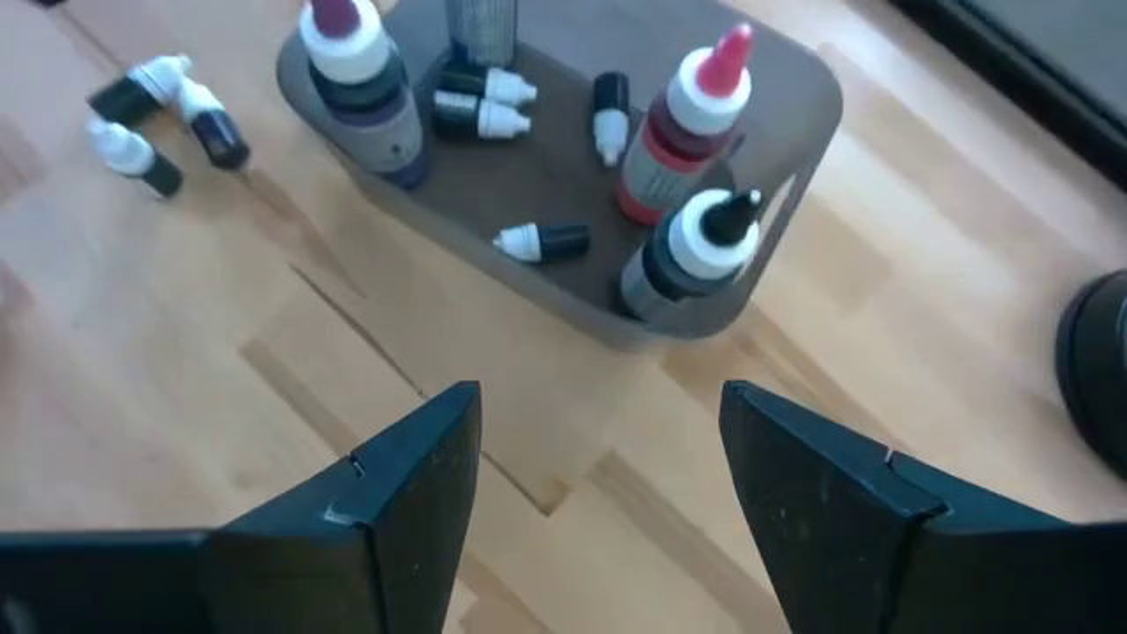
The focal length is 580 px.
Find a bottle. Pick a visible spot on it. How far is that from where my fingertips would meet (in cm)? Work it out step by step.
Where the fingertips would meet: pixel (616, 414), depth ≈ 10.9 cm
Bottle: pixel (682, 134), depth ≈ 21.7 cm
Ahead = object depth - fingertip depth = 21.7 - 10.9 = 10.8 cm
Right of the fingertips ≈ 3.5 cm
Down from the fingertips ≈ -8.7 cm
Straight-line distance = √(ahead² + right² + down²) = √(10.8² + 3.5² + (-8.7)²) = 14.3 cm
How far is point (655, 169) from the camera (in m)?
0.24
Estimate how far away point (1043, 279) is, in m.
0.32
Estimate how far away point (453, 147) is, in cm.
29.9
